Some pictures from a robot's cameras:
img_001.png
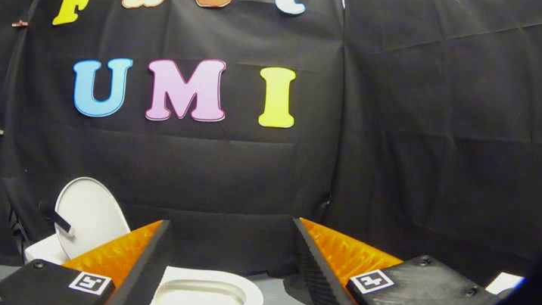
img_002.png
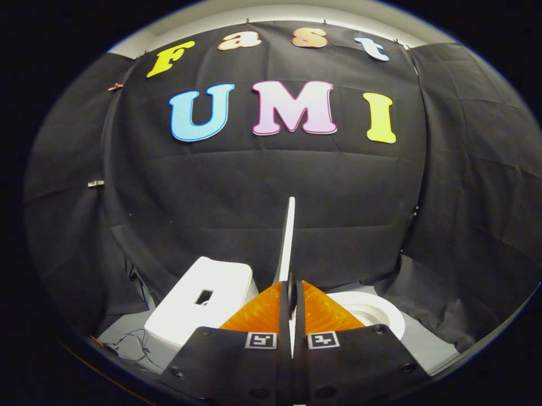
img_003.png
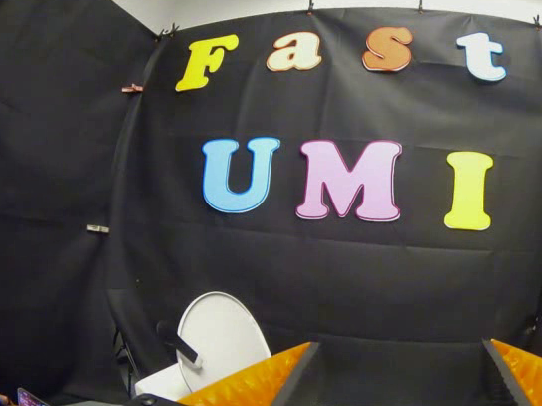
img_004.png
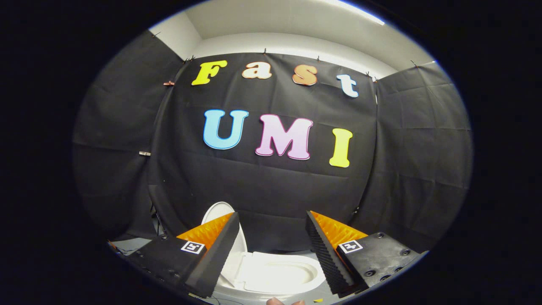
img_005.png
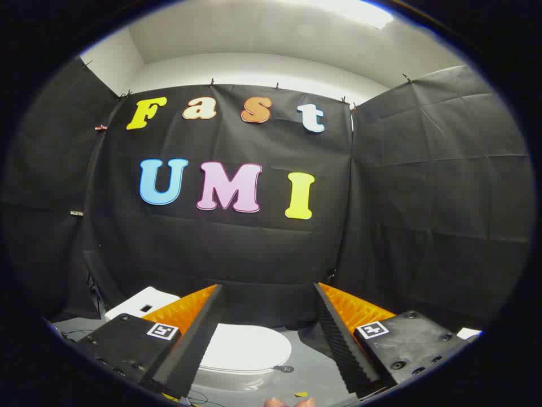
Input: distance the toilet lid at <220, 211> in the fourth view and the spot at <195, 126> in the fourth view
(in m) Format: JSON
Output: {"result_m": 0.808}
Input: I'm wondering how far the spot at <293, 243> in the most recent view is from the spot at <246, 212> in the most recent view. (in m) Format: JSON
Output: {"result_m": 0.345}
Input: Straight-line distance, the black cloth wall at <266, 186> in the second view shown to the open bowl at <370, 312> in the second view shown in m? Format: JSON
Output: {"result_m": 0.754}
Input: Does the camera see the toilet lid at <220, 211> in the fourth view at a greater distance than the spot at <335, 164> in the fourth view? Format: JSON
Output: {"result": false}
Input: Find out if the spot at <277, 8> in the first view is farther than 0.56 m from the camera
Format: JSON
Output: {"result": true}
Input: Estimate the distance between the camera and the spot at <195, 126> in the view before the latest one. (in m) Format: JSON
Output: {"result_m": 0.898}
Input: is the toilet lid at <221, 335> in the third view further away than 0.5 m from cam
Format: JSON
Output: {"result": true}
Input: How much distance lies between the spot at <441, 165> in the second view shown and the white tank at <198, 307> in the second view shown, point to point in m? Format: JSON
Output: {"result_m": 1.212}
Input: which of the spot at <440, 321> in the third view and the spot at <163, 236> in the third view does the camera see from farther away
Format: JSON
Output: {"result": "spot at <163, 236> in the third view"}
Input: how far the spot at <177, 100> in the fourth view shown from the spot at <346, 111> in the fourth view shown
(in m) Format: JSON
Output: {"result_m": 1.429}
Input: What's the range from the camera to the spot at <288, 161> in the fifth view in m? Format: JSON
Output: {"result_m": 1.066}
